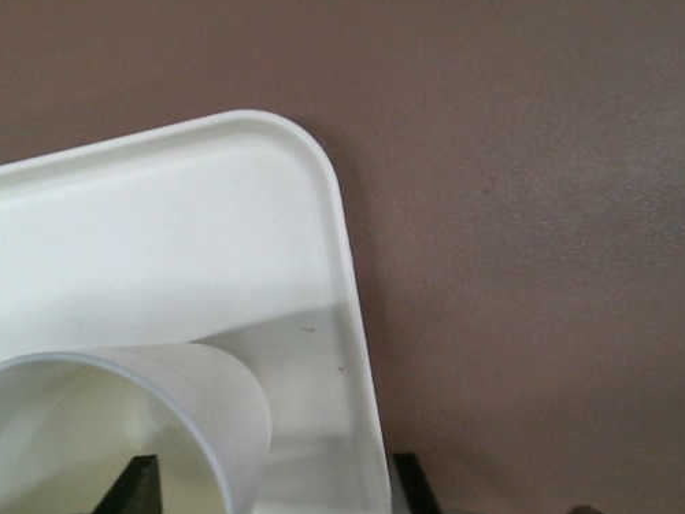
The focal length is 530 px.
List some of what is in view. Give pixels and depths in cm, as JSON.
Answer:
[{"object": "cup", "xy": [71, 457], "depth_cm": 16.2}]

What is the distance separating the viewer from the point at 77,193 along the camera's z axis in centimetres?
19.4

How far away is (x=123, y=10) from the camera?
19.6 cm

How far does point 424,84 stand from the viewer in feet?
0.610

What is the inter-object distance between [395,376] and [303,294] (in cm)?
4.3

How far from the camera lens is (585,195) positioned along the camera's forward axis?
0.180 m

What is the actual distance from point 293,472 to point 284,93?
13.5 cm

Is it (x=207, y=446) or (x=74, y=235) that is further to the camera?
(x=74, y=235)

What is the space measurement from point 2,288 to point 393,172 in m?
0.156

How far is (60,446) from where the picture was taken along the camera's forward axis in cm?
15.8

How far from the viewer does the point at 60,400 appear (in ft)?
0.514

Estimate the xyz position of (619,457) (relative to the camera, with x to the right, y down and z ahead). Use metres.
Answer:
(0.092, 0.066, 0.177)

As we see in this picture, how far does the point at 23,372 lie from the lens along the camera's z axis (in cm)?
12.5

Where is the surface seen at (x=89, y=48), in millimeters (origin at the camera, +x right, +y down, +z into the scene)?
(-96, -79, 197)

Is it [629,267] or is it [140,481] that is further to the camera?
[629,267]

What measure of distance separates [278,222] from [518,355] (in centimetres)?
9.4

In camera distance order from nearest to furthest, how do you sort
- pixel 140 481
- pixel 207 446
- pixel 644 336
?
pixel 207 446 < pixel 140 481 < pixel 644 336

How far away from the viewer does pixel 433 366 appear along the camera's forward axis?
0.184 m
